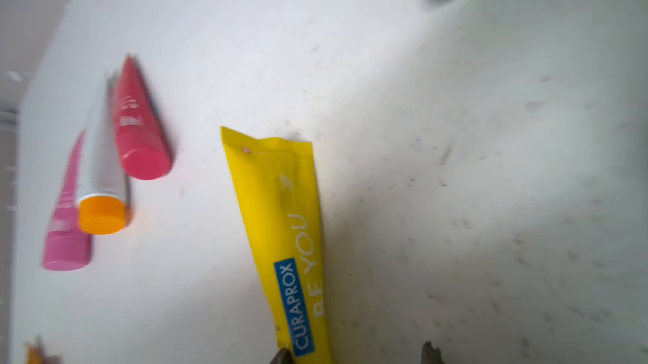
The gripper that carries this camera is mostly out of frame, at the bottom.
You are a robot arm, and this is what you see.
Question: tell me up or down in the wrist image to point at the red tube @ column 141, row 145
Answer: up

Question: lateral offset of the yellow plastic toothpaste tube @ column 272, row 168 from the gripper fingers? Give it in mm.
Answer: left by 35

Question: Where's the red tube @ column 141, row 145 relative to the claw, left or right?
Answer: left

Question: Using the camera on the wrist, should the hand be nudged up or down to point right at the yellow plastic toothpaste tube @ column 272, row 168?
Answer: up

Question: Along the approach direction, how far is the red tube @ column 141, row 145 past the fingertips? Give it in mm.
Answer: 107

